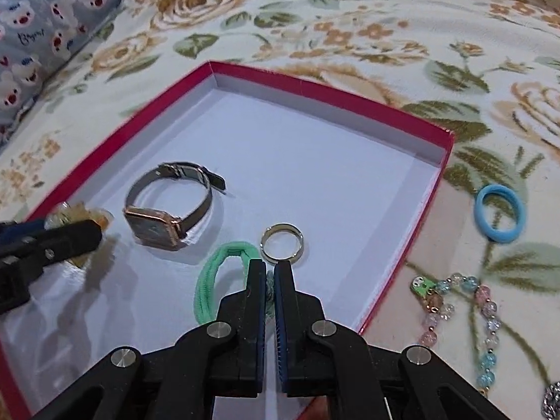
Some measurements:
90 millimetres: is the watch wider than that?
no
Find the depth of the red-rimmed white tray. Use millimeters.
184 millimetres
